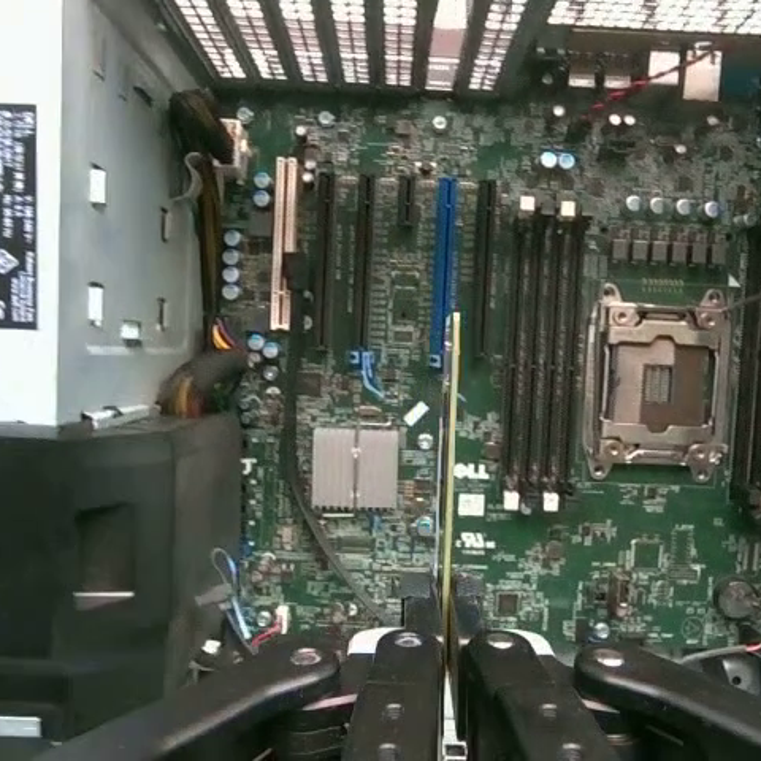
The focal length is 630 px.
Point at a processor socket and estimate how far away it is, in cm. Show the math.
Position in the image: (655, 384)
Edge pixels: (654, 464), (660, 307)
Size in the image = sqrt((660 - 654)^2 + (464 - 307)^2) = 157 px
Physical size: about 8.3 cm
Distance from the camera = focal length * physical size / size in the image = 630 * 8.3 / 157 = 33.3 cm
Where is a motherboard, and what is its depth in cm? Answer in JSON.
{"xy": [588, 238], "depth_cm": 32.8}
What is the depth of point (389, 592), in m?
0.337
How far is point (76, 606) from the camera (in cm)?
19.1
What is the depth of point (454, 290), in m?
0.328
